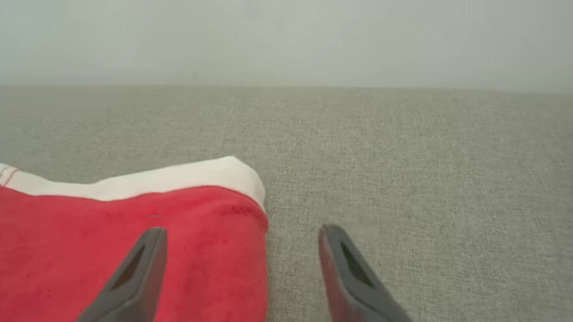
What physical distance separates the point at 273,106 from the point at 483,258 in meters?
0.192

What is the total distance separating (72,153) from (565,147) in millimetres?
331

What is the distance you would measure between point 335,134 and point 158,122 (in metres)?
0.141

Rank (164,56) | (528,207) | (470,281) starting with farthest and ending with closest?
(164,56)
(528,207)
(470,281)

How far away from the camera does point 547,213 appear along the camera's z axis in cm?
20.1

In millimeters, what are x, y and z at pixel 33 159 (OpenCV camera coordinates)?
(-189, -2, 272)

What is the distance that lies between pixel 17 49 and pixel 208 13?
11.33 inches

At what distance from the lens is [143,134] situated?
0.290 meters

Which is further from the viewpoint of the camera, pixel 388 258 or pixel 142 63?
pixel 142 63

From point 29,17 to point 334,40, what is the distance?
0.387 meters

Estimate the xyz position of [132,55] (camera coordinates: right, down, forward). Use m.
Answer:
(-0.198, -0.135, 0.502)

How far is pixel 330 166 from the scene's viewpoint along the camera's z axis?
9.48 inches

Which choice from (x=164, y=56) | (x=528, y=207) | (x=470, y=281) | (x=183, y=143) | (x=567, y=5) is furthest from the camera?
(x=164, y=56)

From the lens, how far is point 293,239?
19.4cm

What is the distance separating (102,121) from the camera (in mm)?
311

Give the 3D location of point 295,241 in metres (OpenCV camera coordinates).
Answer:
(0.005, 0.041, 0.192)

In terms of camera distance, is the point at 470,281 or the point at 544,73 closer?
the point at 470,281

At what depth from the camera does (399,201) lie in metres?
0.212

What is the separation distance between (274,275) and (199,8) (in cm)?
37.1

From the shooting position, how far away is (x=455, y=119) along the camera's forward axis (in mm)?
280

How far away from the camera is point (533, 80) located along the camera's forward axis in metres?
0.447

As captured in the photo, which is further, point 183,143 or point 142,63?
point 142,63

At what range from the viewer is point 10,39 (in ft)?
1.678
